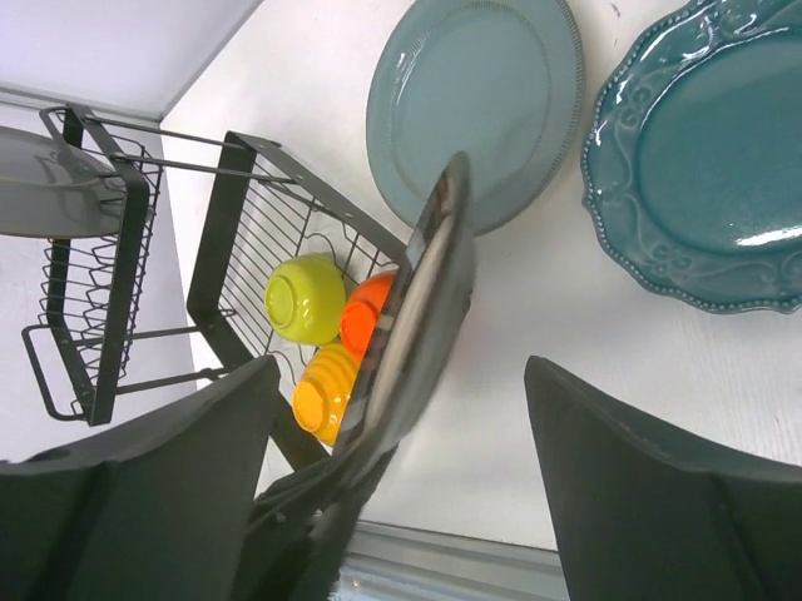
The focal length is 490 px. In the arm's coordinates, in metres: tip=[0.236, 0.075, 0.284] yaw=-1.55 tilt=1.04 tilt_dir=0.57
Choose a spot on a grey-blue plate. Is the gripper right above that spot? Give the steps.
Grey-blue plate: pixel (480, 80)
Going straight down, the gripper lands at: (657, 314)
Offset right in the picture: about -0.134 m
Offset up in the picture: about 0.193 m
Picture right, in the arm's axes = (cos(yaw), sin(yaw)) = (cos(-1.55), sin(-1.55)) = (0.021, -1.000)
Picture up, in the arm's axes = (-sin(yaw), cos(yaw)) = (1.000, 0.021)
Move = offset right * picture right + offset up * picture up = -0.134 * (0.021, -1.000) + 0.193 * (1.000, 0.021) = (0.190, 0.138) m
Target = tip + move = (0.236, 0.075) + (0.190, 0.138) = (0.426, 0.213) m
Length of the move = sqrt(0.190^2 + 0.138^2) = 0.235 m
Lined up (within 0.02 m)? 0.235 >= 0.02, so no
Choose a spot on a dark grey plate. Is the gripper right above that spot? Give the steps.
Dark grey plate: pixel (48, 200)
Going straight down, the gripper lands at: (657, 314)
Offset right in the picture: about -0.356 m
Offset up in the picture: about 0.088 m
Picture right, in the arm's axes = (cos(yaw), sin(yaw)) = (cos(-1.55), sin(-1.55)) = (0.021, -1.000)
Picture up, in the arm's axes = (-sin(yaw), cos(yaw)) = (1.000, 0.021)
Move = offset right * picture right + offset up * picture up = -0.356 * (0.021, -1.000) + 0.088 * (1.000, 0.021) = (0.081, 0.358) m
Target = tip + move = (0.236, 0.075) + (0.081, 0.358) = (0.317, 0.433) m
Length of the move = sqrt(0.081^2 + 0.358^2) = 0.367 m
Lined up (within 0.02 m)? 0.367 >= 0.02, so no
